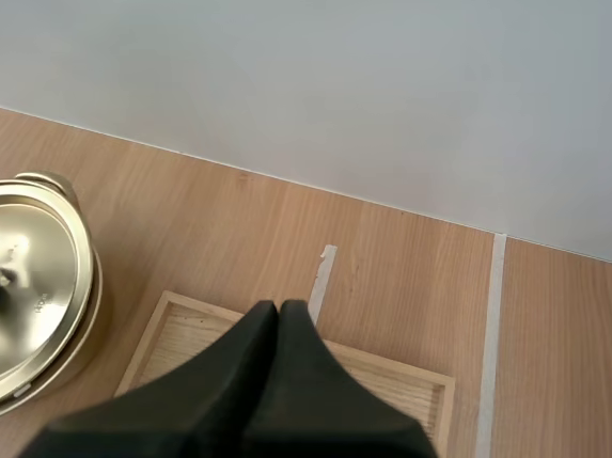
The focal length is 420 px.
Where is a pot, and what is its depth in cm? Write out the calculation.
Location: (26, 287)
Edge pixels: (43, 174), (43, 389)
Size in the image = 389 - 174 = 215 px
Real size ≈ 16.4 cm
Distance = focal length · real size / size in the image = 420 · 16.4 / 215 = 32.0 cm
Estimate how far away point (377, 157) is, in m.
0.36
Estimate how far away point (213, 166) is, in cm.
45.0
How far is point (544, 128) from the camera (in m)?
0.28
